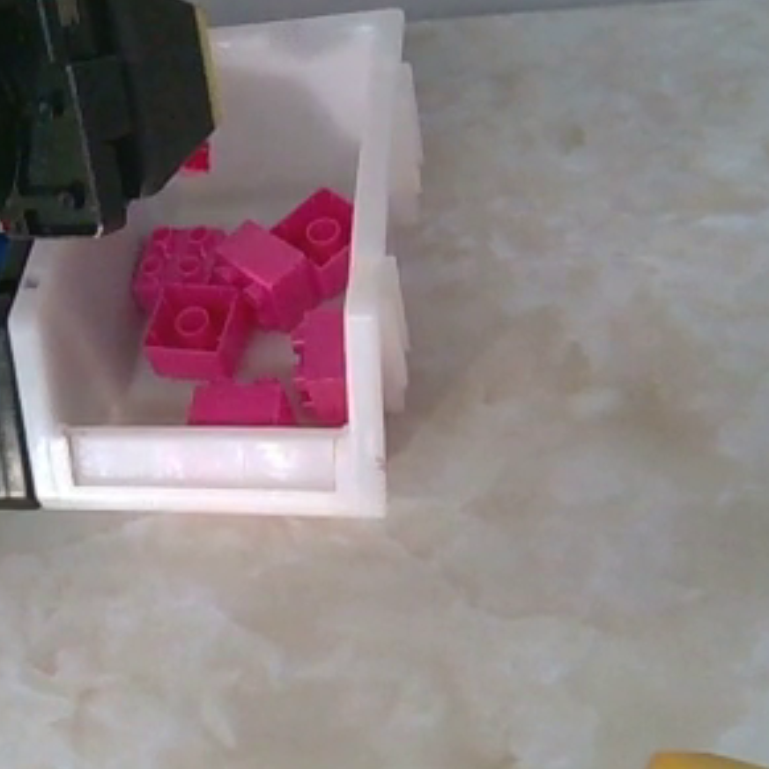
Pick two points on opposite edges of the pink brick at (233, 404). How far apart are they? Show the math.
True size ≈ 3.5 cm
Endpoints: (191, 404), (292, 404)
Size in pixels = 292 - 191 = 101 px
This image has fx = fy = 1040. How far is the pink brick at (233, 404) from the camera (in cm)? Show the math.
Depth = focal length × true size / size in pixels = 1040 × 3.5 / 101 = 36.0 cm
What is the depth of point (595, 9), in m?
0.468
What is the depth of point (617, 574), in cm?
32.7
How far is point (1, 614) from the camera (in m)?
0.374
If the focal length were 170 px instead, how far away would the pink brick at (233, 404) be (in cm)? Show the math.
Depth = focal length × true size / size in pixels = 170 × 3.5 / 101 = 5.9 cm
